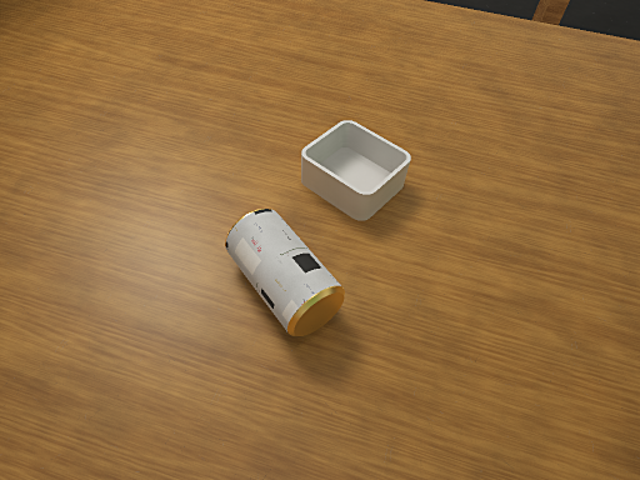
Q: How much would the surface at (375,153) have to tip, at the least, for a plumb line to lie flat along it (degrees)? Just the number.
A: 0
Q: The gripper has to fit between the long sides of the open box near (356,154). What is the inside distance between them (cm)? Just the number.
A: 8.6
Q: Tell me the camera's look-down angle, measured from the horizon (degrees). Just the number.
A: 52
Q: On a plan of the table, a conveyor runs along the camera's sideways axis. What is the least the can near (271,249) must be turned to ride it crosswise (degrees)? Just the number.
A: 40
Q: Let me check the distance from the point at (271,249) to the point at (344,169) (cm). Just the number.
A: 20.3
